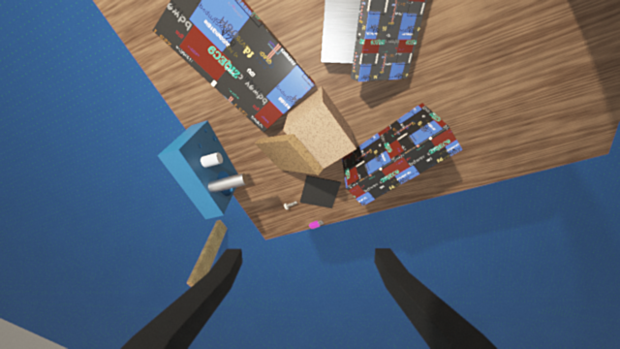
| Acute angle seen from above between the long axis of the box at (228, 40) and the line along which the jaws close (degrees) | 47 degrees |
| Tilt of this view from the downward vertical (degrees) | 34 degrees |
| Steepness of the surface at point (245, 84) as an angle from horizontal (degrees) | 0 degrees |
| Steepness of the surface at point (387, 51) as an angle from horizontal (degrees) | 25 degrees |
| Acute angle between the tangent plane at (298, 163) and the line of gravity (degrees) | 44 degrees |
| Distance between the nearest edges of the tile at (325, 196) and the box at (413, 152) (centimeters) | 3.7 centimetres |
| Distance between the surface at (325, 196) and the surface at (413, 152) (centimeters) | 23.6 centimetres |
